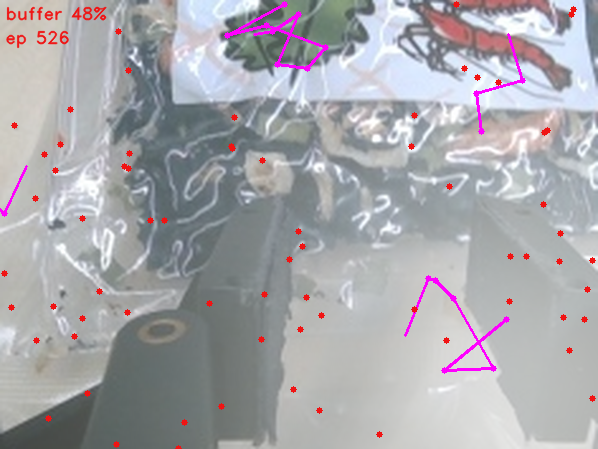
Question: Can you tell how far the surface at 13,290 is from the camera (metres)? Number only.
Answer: 0.131

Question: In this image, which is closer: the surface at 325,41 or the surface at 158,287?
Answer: surface at 158,287

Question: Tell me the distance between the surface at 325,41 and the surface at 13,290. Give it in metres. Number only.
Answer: 0.093

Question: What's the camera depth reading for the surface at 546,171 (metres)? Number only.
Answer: 0.122

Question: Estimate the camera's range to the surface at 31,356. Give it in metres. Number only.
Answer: 0.126

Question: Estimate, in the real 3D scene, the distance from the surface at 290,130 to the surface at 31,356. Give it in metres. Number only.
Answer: 0.077

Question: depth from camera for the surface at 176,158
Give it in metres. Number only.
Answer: 0.127

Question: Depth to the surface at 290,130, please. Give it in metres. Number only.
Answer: 0.125

